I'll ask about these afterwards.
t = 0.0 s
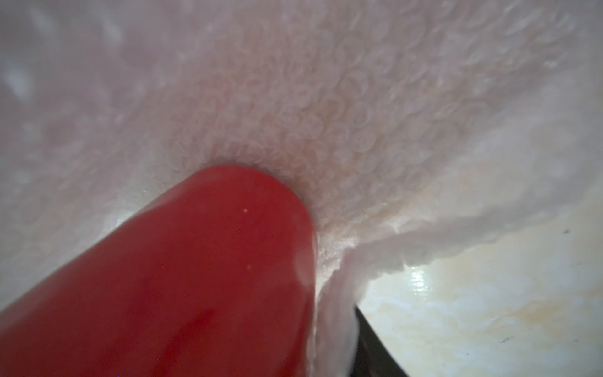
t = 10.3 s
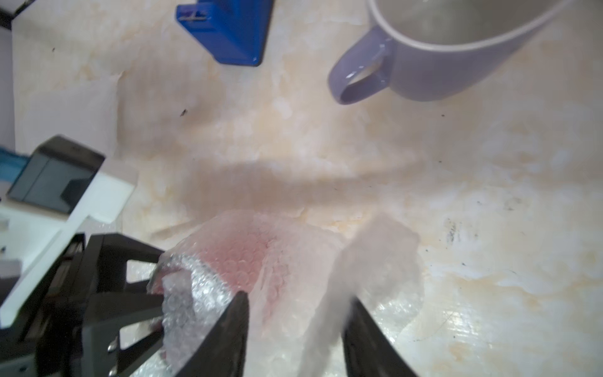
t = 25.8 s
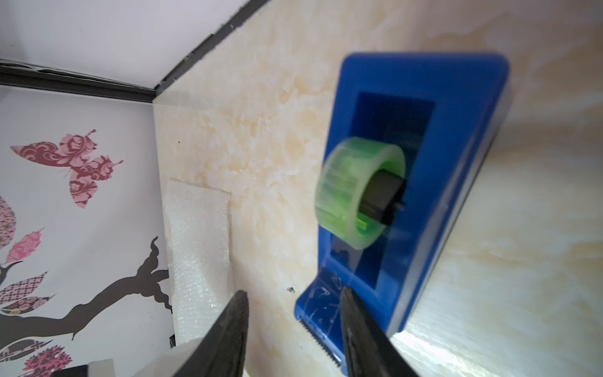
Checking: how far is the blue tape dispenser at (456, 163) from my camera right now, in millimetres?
73 millimetres.
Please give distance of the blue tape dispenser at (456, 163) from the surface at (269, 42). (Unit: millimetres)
224 millimetres.
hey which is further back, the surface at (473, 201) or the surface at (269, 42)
The surface at (269, 42).
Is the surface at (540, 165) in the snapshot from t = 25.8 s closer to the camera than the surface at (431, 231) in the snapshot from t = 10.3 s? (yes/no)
Yes.
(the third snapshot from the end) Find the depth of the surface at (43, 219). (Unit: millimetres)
163 millimetres.
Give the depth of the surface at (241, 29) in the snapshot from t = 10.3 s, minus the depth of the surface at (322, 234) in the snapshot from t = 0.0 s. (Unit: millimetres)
79 millimetres.
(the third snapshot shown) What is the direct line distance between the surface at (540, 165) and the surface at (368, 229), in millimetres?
90 millimetres.
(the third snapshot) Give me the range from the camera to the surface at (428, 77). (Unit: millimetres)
77 millimetres.
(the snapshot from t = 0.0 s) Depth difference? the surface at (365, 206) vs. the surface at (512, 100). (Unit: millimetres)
31 millimetres.
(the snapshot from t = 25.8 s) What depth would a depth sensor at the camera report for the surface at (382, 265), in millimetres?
100 millimetres.
